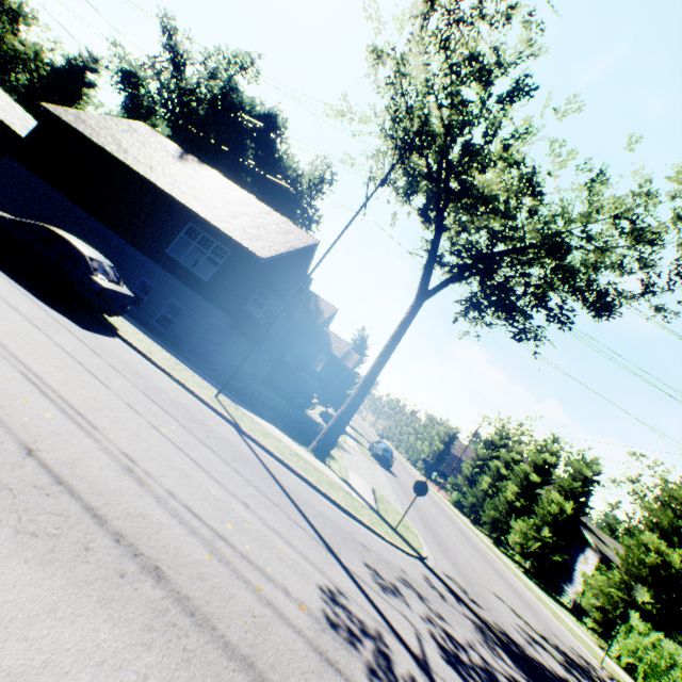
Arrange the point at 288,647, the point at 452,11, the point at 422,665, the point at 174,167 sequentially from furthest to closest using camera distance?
the point at 174,167 > the point at 452,11 > the point at 422,665 > the point at 288,647

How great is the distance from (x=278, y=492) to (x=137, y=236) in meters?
16.9

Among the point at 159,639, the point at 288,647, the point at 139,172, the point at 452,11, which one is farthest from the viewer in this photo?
the point at 139,172

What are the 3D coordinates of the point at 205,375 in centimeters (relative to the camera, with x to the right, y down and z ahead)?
(-540, 138, 1355)

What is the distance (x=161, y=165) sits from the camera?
20.8 meters

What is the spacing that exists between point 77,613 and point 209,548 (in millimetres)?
1834

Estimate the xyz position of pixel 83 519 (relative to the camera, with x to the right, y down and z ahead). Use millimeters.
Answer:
(-2621, 1818, 3473)

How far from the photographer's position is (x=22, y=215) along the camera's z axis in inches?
730

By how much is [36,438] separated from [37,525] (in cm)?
144

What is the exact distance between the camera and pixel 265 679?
3199mm

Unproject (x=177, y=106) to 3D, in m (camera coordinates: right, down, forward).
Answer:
(-20.57, -29.54, 42.88)

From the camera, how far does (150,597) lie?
3.18 metres

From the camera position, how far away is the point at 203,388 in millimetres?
11359

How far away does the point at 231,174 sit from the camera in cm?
4247

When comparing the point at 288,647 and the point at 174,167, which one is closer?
the point at 288,647

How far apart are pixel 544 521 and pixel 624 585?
8833 millimetres

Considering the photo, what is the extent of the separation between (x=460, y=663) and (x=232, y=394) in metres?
10.6

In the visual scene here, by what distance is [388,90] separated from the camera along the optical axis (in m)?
18.4

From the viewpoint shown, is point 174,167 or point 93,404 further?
point 174,167

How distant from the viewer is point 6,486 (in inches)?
127

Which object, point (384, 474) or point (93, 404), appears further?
point (384, 474)

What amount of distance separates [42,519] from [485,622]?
10.5 m

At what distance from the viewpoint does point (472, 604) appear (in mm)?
9703
